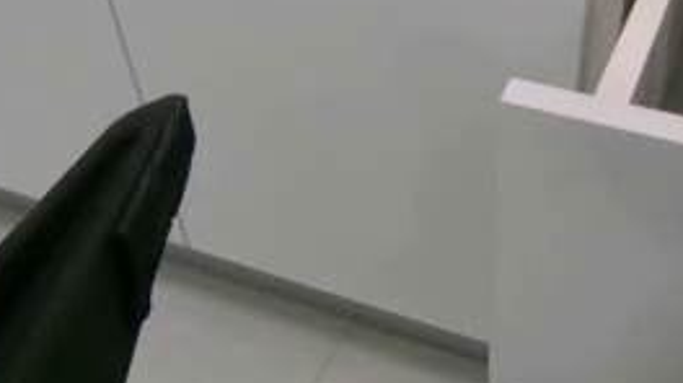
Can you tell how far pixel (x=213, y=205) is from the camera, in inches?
30.2 inches
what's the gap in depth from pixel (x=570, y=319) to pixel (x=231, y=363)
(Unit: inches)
17.6 inches
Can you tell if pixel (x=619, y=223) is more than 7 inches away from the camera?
yes
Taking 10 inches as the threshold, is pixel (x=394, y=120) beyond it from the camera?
yes
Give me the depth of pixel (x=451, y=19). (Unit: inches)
20.9 inches
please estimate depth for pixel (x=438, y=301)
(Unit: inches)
28.0 inches
